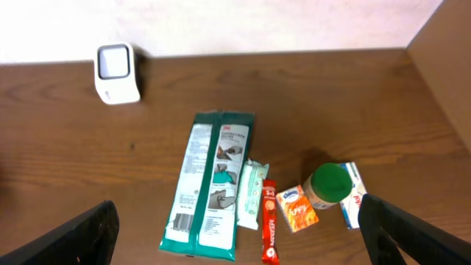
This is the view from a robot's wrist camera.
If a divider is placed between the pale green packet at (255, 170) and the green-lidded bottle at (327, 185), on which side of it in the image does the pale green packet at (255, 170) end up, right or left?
left
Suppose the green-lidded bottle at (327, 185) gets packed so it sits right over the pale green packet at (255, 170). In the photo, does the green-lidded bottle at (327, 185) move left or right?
left
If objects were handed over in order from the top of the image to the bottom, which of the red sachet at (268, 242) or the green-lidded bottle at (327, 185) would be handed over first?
the green-lidded bottle
